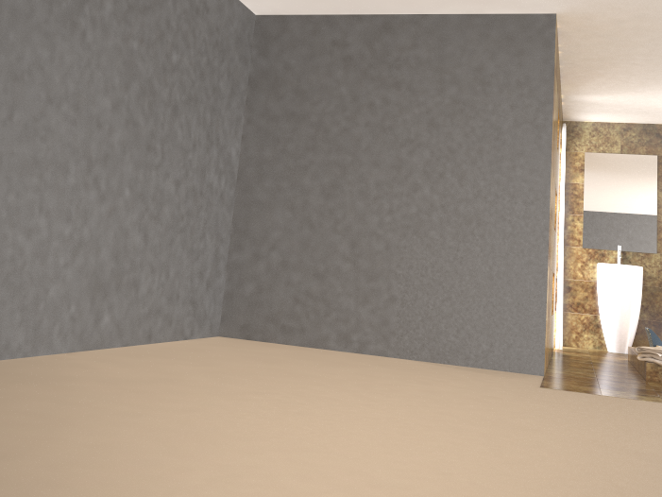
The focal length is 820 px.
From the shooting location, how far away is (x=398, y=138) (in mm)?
5957

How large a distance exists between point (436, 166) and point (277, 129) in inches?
50.0

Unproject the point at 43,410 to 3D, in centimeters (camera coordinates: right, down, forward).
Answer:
(-94, 52, 282)

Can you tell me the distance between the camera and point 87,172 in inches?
172

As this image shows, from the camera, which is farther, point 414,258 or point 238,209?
point 238,209

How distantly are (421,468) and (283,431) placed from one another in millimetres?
547

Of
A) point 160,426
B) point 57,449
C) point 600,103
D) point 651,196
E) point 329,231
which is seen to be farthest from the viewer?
point 651,196

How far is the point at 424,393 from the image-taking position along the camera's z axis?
13.7ft

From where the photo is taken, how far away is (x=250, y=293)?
6.21m

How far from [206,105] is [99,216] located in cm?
144

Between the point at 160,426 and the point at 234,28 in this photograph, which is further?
the point at 234,28

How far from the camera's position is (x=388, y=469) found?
8.08 feet

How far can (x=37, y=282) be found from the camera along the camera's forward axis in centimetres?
407

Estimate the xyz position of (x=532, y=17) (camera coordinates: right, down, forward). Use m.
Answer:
(1.46, -1.66, 5.73)

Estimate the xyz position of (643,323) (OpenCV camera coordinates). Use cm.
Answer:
(334, 77, 904)

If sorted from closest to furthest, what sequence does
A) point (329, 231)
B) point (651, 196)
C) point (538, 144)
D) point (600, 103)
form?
1. point (538, 144)
2. point (329, 231)
3. point (600, 103)
4. point (651, 196)

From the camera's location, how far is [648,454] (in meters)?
3.09

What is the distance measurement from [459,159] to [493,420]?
267 centimetres

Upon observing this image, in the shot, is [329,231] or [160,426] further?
[329,231]

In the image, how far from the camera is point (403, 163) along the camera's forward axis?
5937mm

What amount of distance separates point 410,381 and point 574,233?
207 inches

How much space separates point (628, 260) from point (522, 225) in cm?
393

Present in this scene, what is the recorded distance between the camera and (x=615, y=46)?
6346mm
